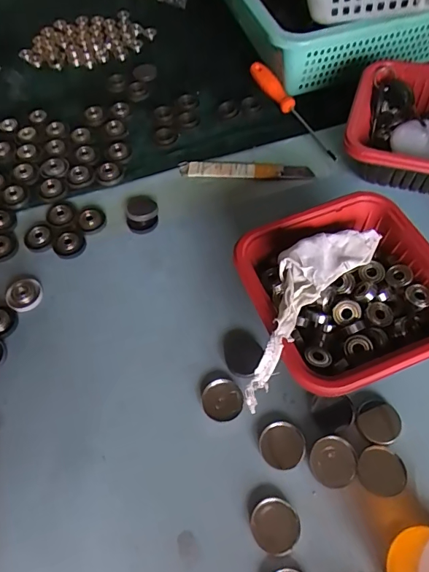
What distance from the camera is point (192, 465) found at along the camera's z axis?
32.3 cm

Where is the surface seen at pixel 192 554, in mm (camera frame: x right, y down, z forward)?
(-15, 187, 294)

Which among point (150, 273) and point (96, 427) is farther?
point (150, 273)

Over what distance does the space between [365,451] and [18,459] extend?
271 millimetres

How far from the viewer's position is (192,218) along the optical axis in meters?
0.45

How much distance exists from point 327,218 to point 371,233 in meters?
0.04

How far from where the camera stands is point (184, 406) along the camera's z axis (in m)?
0.35

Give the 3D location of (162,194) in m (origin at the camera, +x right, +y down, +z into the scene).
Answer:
(-0.058, -0.102, 0.470)

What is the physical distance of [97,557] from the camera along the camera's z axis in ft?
0.98

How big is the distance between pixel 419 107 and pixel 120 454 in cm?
47.5

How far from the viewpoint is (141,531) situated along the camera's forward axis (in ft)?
1.00

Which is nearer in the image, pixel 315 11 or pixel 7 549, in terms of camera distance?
pixel 7 549

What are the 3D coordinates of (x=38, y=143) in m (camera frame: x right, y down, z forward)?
(-0.215, -0.174, 0.514)

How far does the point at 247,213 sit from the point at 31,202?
24.0 centimetres

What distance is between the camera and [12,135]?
0.53 metres

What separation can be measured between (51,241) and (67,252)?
0.077ft

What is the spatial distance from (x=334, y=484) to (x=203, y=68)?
510 millimetres

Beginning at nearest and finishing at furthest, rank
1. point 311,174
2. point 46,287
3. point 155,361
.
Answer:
point 155,361 → point 46,287 → point 311,174

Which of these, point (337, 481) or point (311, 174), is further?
point (311, 174)

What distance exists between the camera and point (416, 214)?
44.0 centimetres

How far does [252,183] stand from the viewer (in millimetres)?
472

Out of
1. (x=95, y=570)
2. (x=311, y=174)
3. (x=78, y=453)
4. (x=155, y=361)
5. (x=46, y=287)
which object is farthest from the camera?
(x=311, y=174)

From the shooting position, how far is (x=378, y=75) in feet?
1.50
